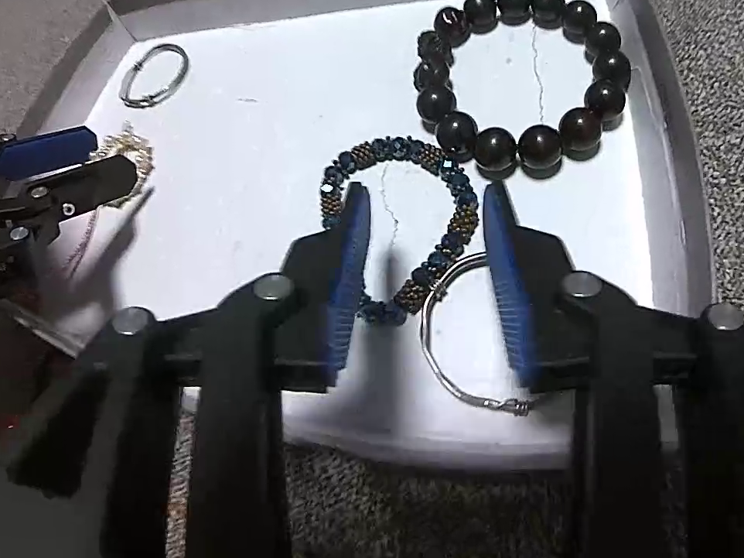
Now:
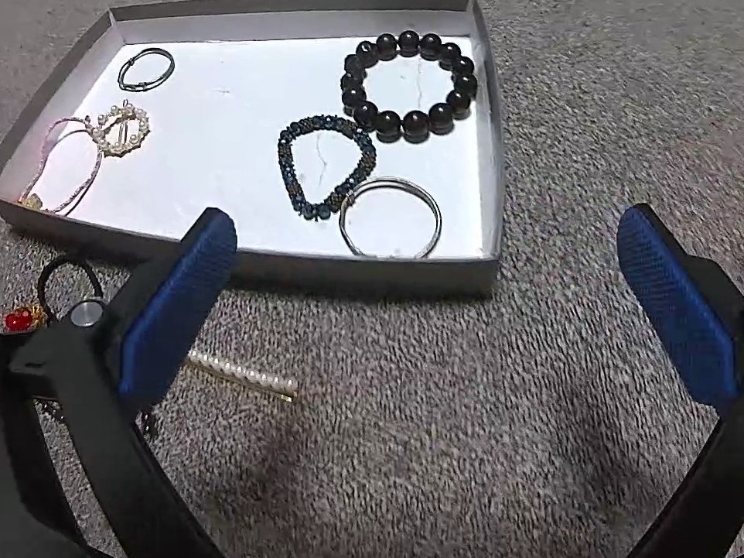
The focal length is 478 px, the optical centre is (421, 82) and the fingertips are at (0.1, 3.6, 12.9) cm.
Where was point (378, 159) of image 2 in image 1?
[481, 213]
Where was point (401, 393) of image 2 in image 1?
out of view
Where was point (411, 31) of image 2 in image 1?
out of view
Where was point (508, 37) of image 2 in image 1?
out of view
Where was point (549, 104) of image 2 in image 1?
[736, 92]
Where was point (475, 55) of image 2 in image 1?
[619, 17]
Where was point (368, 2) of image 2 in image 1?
out of view
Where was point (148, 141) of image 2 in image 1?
[152, 183]
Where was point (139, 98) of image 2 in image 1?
[144, 118]
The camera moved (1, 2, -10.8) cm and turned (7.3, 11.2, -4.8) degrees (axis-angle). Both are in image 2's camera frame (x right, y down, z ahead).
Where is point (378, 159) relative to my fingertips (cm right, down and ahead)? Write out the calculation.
Same point in image 1: (481, 213)
Lens distortion: small
Corrected for the turn = (481, 213) rotated by (-7.3, -11.2, 4.8) degrees = (373, 282)
Parallax in y = 282 − 159 = 123 px
Pixels from centre = 282 − 82 = 200 px
Depth = (focal length × move down − pixels from centre × move ahead) / parallax = (478 × 2 − 200 × (-10.8)) / 123 = (956 − (-2160)) / 123 = 3116 / 123 = 25.3 cm
Right of the camera = (x − centre x) × depth / focal length = (378 − 421) × 25.3 / 478 = -2.3 cm
Down from the camera = (y − centre y) × depth / focal length = (159 − 82) × 25.3 / 478 = 4.1 cm
From the fingertips = (right, down, depth) − fingertips = (-2.3, 4.1, 25.3) − (0.1, 3.6, 12.9) = (-2.4, 0.5, 12.4) cm
Would closing now pinch that exact spot? no
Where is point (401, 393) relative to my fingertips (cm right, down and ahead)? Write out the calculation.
Same point in image 1: out of view, so can't triangulate
Depth by eye ≈ 15.8 cm
Right of the camera ≈ -0.8 cm
Down from the camera ≈ 12.2 cm
From the fingertips = (right, down, depth) − fingertips = (-0.8, 12.2, 15.8) − (0.1, 3.6, 12.9) = (-0.9, 8.6, 2.9) cm
Would closing now pinch that exact spot? no
